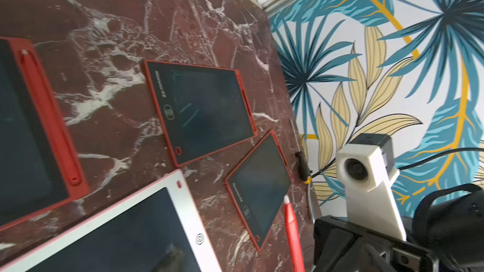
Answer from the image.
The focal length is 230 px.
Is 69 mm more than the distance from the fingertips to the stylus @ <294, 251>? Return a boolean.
True

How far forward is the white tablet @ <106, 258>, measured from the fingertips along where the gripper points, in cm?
The white tablet @ <106, 258> is 7.6 cm ahead.

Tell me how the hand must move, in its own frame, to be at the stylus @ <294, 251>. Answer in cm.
Shift 1.4 cm right, 3.3 cm down and 2.6 cm forward.

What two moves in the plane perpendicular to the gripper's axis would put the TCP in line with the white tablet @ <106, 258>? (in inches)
You'd move 6.2 in left and 4.4 in down.

